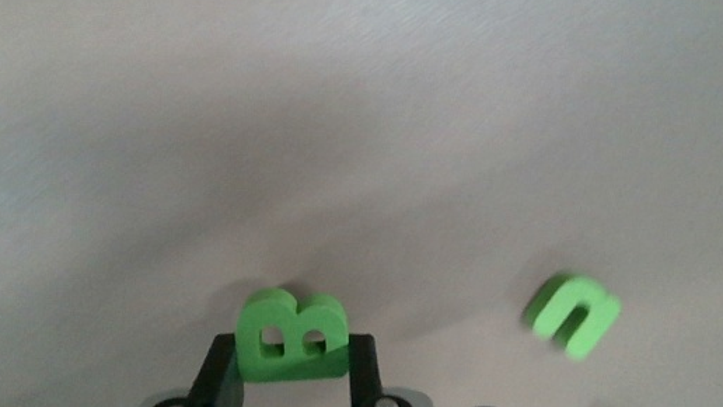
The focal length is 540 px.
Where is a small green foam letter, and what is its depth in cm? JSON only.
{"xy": [573, 312], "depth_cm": 18.2}
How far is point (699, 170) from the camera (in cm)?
17.7
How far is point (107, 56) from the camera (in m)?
0.16
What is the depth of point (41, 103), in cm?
16.1
